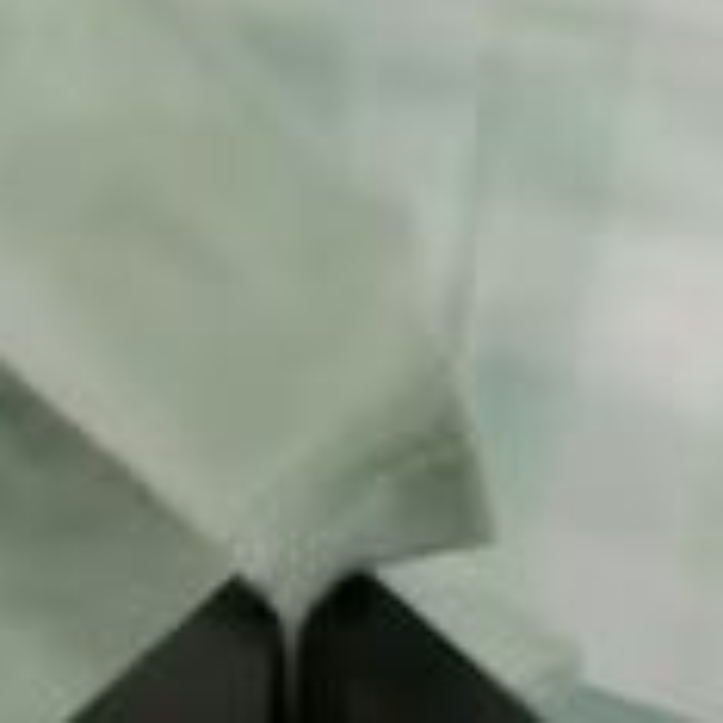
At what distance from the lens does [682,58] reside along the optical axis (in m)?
0.357

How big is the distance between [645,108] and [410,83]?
65 millimetres

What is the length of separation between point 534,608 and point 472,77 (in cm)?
14.5

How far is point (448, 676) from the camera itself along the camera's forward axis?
15.1cm

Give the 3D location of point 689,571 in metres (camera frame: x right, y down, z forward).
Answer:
(0.084, 0.054, 0.370)

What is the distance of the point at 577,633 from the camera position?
384 millimetres

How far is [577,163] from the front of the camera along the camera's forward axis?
371 millimetres

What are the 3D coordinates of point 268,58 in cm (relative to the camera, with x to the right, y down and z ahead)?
(-2.7, -8.7, 40.2)

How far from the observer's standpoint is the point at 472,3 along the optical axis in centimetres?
37.6

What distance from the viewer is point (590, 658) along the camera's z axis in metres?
0.383

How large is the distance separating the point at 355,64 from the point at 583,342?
0.100 meters

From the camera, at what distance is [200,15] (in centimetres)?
40.5

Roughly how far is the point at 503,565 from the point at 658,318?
3.16 inches

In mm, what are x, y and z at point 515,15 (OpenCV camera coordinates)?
(41, -91, 372)

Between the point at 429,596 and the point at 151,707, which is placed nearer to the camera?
the point at 151,707

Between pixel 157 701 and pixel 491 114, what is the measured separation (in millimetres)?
263

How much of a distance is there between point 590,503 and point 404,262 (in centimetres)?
8.2

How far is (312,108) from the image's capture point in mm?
398

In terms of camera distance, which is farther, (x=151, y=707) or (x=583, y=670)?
(x=583, y=670)

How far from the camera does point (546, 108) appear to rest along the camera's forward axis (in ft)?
1.221
